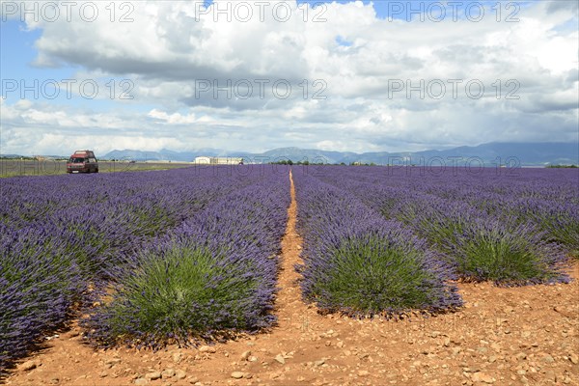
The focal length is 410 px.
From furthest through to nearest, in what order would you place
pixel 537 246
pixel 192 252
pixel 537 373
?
1. pixel 537 246
2. pixel 192 252
3. pixel 537 373

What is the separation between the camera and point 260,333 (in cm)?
317

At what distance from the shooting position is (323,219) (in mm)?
6102

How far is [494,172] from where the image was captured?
3138cm

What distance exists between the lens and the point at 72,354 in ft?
9.26

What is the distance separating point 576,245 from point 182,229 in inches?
205

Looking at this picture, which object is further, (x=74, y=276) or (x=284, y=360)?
(x=74, y=276)

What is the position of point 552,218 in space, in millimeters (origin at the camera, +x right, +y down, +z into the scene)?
(3904, 380, 6141)

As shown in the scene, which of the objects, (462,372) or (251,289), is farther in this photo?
(251,289)

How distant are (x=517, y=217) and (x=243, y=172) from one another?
941 inches

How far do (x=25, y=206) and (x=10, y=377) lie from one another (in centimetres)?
483

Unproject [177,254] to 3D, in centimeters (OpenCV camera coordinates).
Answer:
(-93, 51, 342)

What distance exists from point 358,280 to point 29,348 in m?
2.53

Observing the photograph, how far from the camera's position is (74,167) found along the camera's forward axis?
28562 mm

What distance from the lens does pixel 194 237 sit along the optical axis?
396 cm

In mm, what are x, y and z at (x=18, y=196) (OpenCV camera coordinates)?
(-5089, 64, 7777)

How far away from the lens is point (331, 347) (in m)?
2.95

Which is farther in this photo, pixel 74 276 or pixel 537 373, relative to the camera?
pixel 74 276

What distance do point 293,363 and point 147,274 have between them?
1.34m

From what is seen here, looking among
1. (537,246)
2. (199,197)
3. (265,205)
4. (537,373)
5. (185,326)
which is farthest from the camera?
(199,197)

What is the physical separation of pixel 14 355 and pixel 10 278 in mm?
643

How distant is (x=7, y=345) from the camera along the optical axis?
8.55 ft

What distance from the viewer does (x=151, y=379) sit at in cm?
246
